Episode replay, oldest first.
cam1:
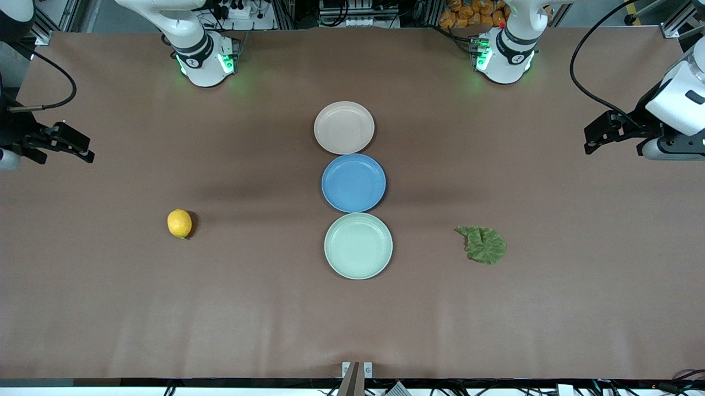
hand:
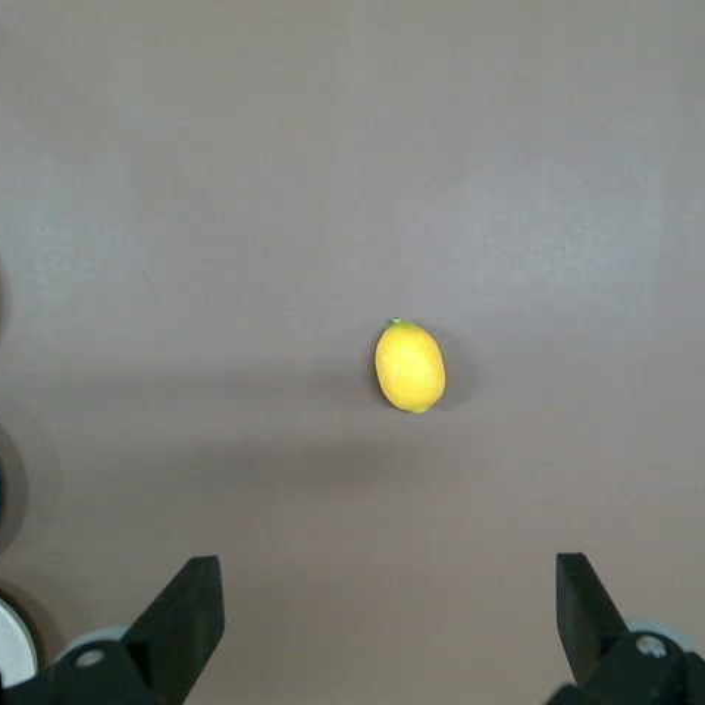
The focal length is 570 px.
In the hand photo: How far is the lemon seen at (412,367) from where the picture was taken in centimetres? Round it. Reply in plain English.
Roughly 53 centimetres from the viewpoint.
